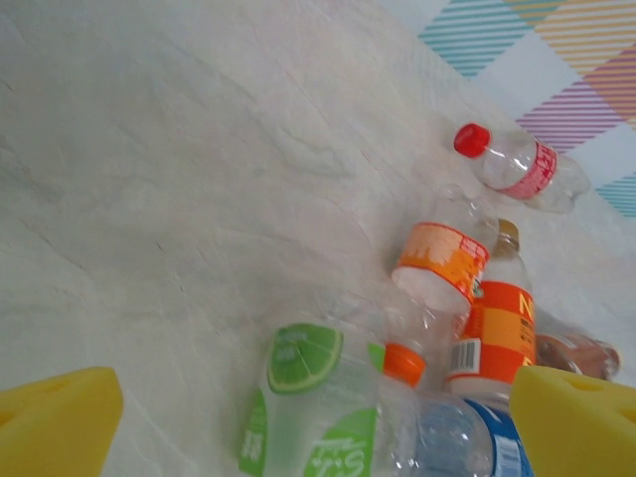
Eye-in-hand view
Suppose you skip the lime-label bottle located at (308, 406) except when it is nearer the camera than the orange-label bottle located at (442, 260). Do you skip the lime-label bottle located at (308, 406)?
No
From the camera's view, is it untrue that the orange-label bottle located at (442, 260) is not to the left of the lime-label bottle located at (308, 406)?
No
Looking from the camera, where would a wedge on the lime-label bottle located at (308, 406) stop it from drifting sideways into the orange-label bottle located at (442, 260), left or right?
Right
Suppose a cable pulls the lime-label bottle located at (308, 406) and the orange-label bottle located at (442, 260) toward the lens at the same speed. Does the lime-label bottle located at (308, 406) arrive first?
Yes
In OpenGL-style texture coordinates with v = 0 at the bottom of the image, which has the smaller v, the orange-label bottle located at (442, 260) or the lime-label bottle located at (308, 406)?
The lime-label bottle
